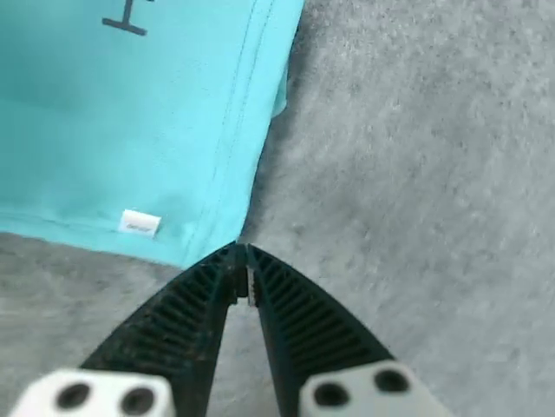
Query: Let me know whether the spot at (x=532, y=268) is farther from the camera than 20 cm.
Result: yes
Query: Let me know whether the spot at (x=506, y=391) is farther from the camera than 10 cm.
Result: yes
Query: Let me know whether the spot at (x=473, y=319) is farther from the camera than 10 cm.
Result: yes
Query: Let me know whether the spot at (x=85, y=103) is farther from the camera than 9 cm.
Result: yes
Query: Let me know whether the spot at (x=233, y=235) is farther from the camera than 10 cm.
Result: yes
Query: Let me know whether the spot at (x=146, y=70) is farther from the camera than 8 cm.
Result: yes
